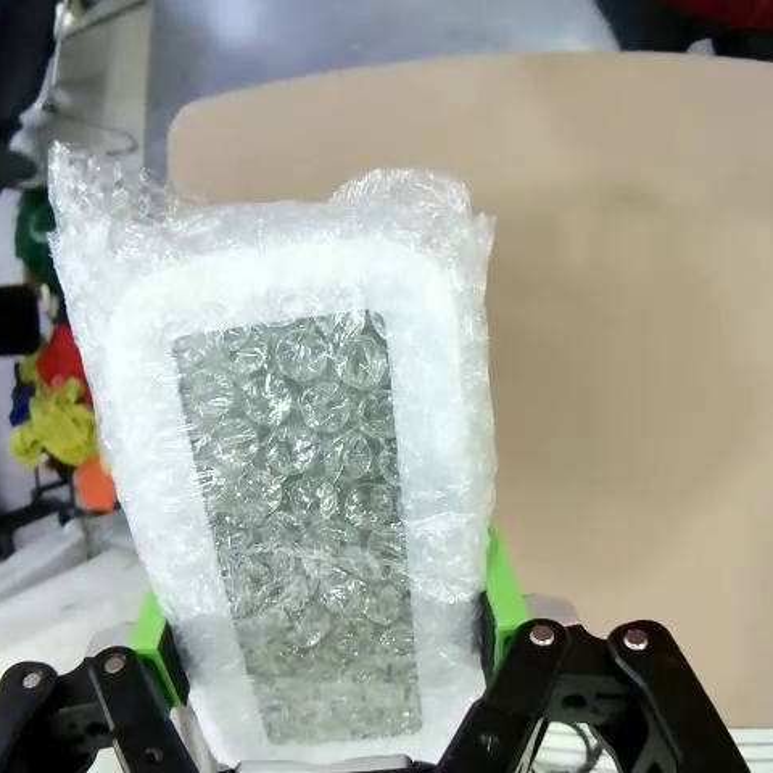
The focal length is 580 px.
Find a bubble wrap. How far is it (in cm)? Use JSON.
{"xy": [284, 353], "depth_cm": 10.1}
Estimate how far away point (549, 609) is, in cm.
10.8
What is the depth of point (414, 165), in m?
0.464
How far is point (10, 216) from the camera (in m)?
1.851
